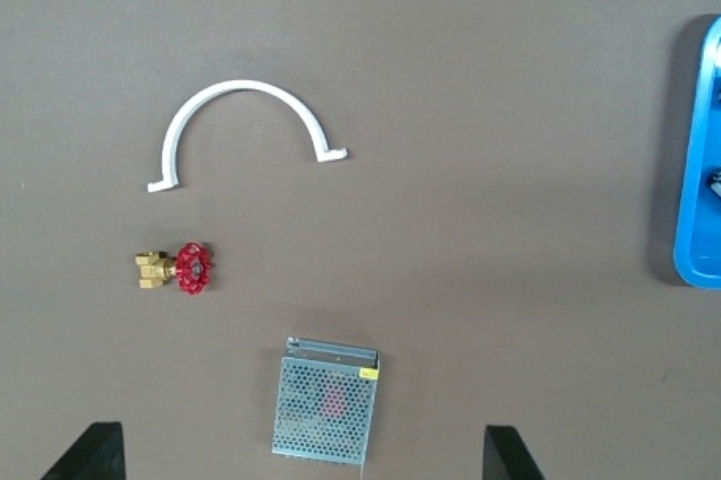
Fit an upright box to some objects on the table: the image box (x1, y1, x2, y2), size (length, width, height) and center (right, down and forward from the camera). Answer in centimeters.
- white curved handle: [148, 80, 348, 192]; [19.4, 9.4, 2.6]; [-11.6, -10.9, 59.5] cm
- brass valve red handle: [135, 242, 213, 294]; [7.2, 4.6, 4.2]; [-19.1, 2.6, 61.7] cm
- metal power supply: [272, 337, 379, 467]; [12.3, 9.9, 3.3]; [-3.7, 17.0, 64.9] cm

